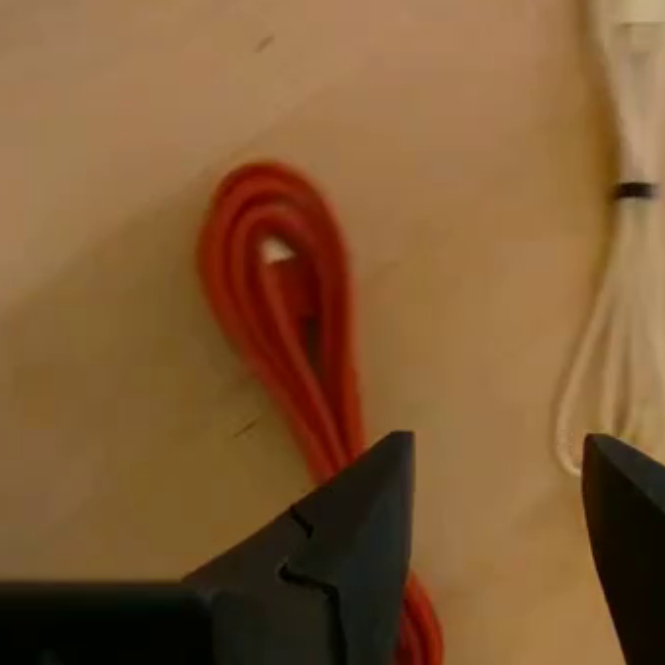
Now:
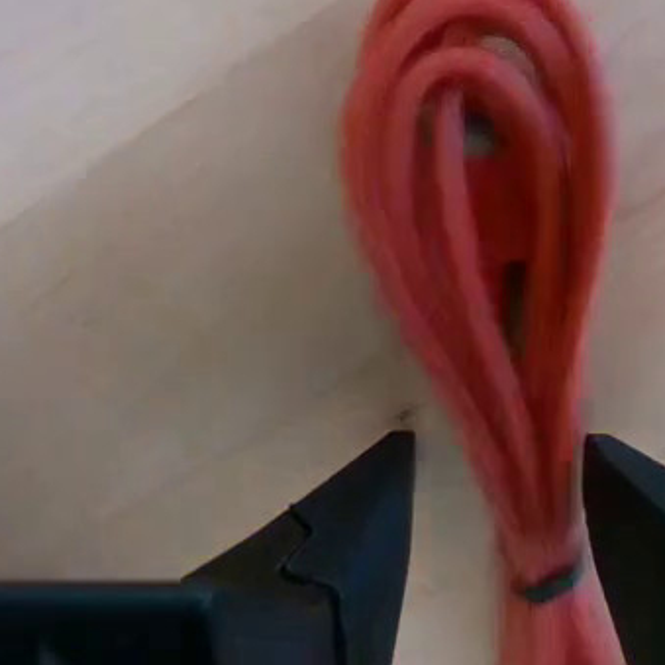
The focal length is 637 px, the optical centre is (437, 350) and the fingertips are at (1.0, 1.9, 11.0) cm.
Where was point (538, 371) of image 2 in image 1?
[331, 377]
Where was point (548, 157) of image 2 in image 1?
[313, 257]
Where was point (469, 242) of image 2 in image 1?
[274, 306]
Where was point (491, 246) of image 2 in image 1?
[288, 308]
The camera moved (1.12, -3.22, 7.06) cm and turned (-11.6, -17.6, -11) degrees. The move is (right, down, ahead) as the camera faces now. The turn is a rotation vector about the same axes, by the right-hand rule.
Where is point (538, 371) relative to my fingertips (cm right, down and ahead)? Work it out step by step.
Match in image 1: (331, 377)
Lens distortion: small
Corrected for the turn = (331, 377) rotated by (11.6, 17.6, 11) degrees = (537, 245)
Shift in y = 245 - 371 = -126 px
Pixels from centre = 245 - 350 = -105 px
Depth = (focal length * move down - pixels from centre * move ahead) / shift = (637 * (-3.22) - (-105) * 7.06) / (-126) = (-2051.14 - (-741.3)) / (-126) = -1309.84 / (-126) = 10.4 cm
Right of the camera = (x - centre x) * depth / focal length = (538 - 437) * 10.4 / 637 = 1.6 cm
Down from the camera = (y - centre y) * depth / focal length = (371 - 350) * 10.4 / 637 = 0.3 cm
From the fingertips = (right, down, depth) - fingertips = (1.6, 0.3, 10.4) - (1.0, 1.9, 11.0) = (0.6, -1.6, -0.6) cm
Between the fingers? maybe
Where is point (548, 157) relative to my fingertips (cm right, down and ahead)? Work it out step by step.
Match in image 1: (313, 257)
Lens distortion: small
Corrected for the turn = (313, 257) rotated by (11.6, 17.6, 11) degrees = (543, 116)
Shift in y = 116 - 157 = -41 px
Pixels from centre = 116 - 350 = -234 px
Depth = (focal length * move down - pixels from centre * move ahead) / shift = (637 * (-3.22) - (-234) * 7.06) / (-41) = (-2051.14 - (-1652.04)) / (-41) = -399.1 / (-41) = 9.7 cm
Right of the camera = (x - centre x) * depth / focal length = (548 - 437) * 9.7 / 637 = 1.7 cm
Down from the camera = (y - centre y) * depth / focal length = (157 - 350) * 9.7 / 637 = -2.9 cm
From the fingertips = (right, down, depth) - fingertips = (1.7, -2.9, 9.7) - (1.0, 1.9, 11.0) = (0.7, -4.8, -1.3) cm
Between the fingers? no
